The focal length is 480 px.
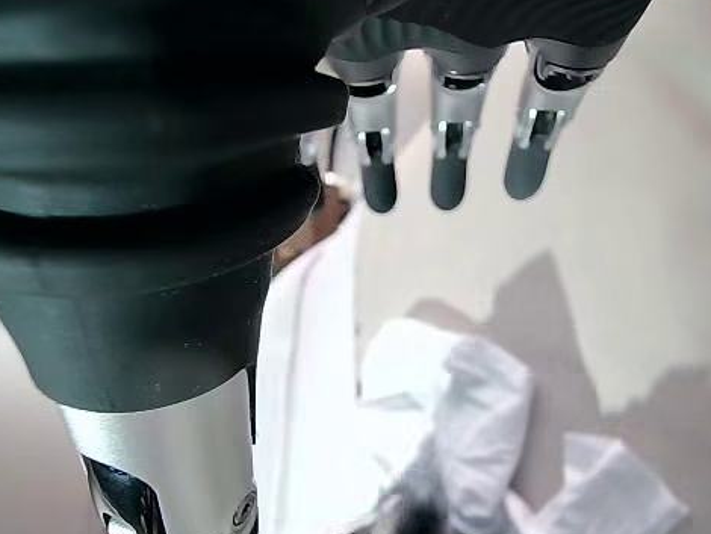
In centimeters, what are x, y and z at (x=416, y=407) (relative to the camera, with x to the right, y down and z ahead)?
(6.9, 15.5, 51.2)

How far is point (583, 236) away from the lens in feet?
1.29

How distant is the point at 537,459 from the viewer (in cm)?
36.4

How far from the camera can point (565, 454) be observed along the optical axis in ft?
1.13

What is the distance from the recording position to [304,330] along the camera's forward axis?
1.03 meters

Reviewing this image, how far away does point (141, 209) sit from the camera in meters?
0.06

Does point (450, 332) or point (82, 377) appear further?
point (450, 332)

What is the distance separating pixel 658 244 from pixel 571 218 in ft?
0.24

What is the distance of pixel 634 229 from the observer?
368 millimetres

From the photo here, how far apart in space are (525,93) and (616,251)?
272 millimetres

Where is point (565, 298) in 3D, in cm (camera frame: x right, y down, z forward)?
(17.6, 2.6, 39.0)

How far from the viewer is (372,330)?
69.3 cm

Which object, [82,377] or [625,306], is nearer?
[82,377]

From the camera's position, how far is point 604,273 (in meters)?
0.37

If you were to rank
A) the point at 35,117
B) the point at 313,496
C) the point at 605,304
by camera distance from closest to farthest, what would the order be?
the point at 35,117
the point at 605,304
the point at 313,496

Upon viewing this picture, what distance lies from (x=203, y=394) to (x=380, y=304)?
62.4cm

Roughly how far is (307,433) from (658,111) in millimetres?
713

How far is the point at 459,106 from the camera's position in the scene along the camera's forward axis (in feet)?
0.52

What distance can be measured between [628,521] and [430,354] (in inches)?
9.44

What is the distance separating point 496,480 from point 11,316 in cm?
40.0

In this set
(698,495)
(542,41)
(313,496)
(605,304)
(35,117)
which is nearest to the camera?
(35,117)

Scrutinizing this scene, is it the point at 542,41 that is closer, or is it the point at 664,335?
the point at 542,41

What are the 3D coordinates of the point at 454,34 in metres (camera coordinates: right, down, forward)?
(0.019, -0.043, 0.094)
